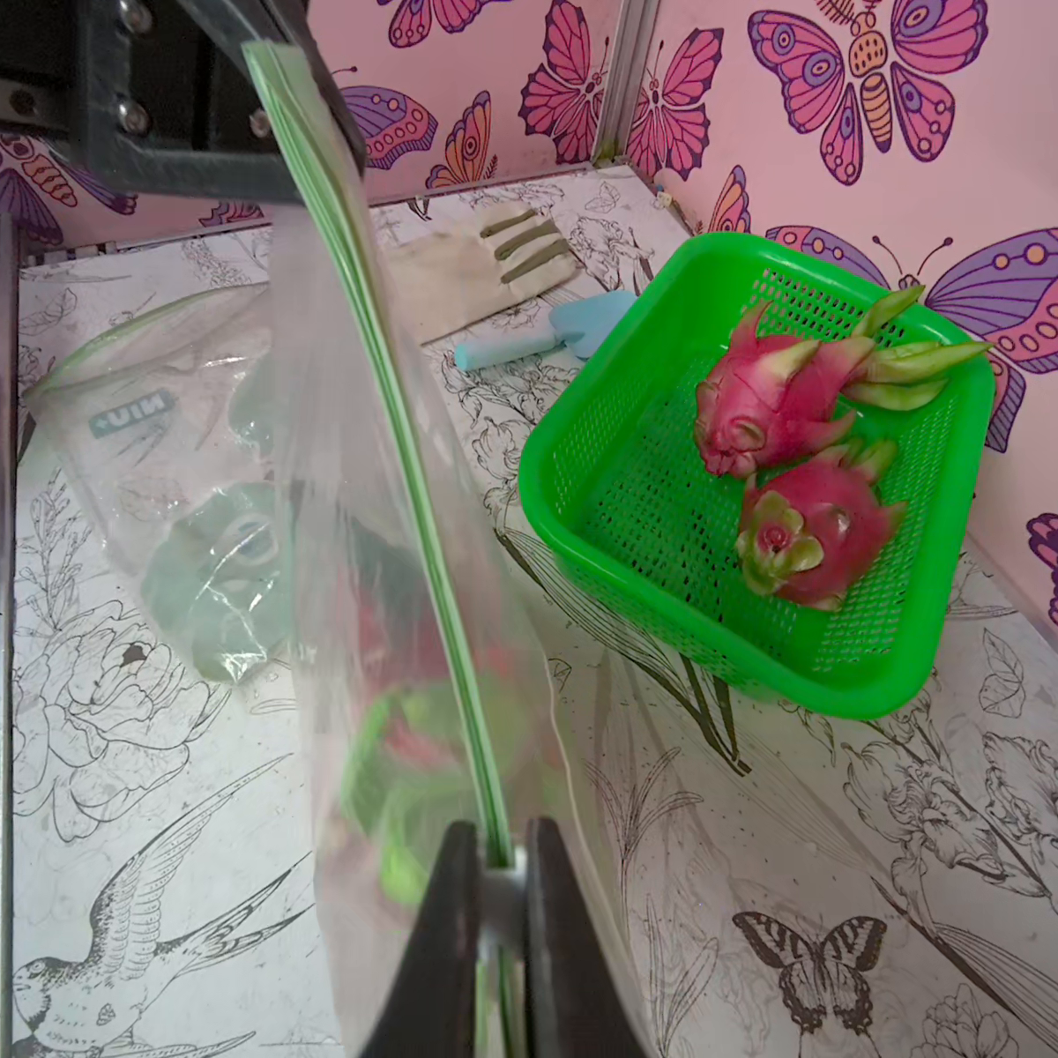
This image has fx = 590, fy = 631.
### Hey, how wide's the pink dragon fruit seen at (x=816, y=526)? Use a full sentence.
The width of the pink dragon fruit seen at (x=816, y=526) is 0.108m.

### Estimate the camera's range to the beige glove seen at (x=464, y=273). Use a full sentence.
The beige glove seen at (x=464, y=273) lies at roughly 0.623m from the camera.

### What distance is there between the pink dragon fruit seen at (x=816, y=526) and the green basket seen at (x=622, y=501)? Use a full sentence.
The distance from the pink dragon fruit seen at (x=816, y=526) to the green basket seen at (x=622, y=501) is 0.152m.

